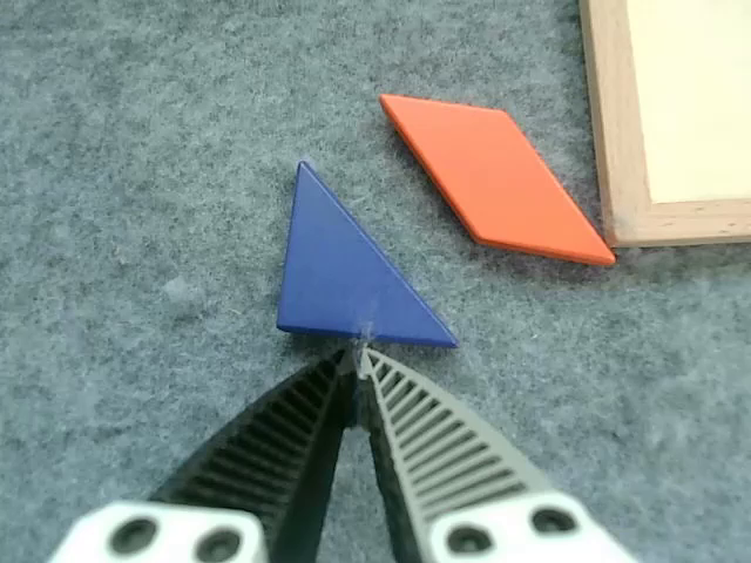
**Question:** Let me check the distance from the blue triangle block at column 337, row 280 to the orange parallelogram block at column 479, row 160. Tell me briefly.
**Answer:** About 4.8 cm apart.

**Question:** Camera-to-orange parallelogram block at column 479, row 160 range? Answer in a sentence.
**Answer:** The depth is 13.5 cm.

